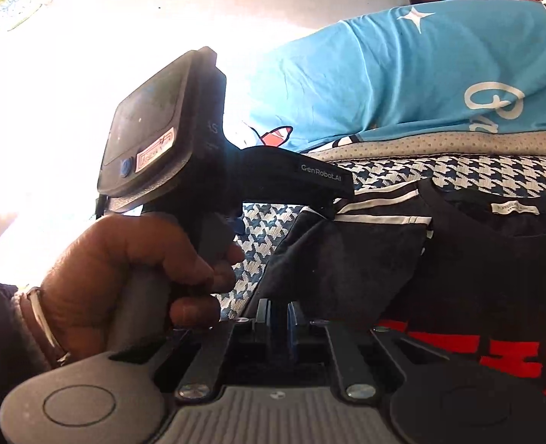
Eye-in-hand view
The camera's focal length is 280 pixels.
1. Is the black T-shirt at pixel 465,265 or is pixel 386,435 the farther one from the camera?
black T-shirt at pixel 465,265
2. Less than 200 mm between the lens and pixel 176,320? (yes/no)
yes
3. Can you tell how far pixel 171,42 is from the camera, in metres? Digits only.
0.643
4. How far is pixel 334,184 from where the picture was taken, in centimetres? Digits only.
19.9
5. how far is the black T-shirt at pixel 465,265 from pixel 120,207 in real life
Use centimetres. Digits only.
20.9
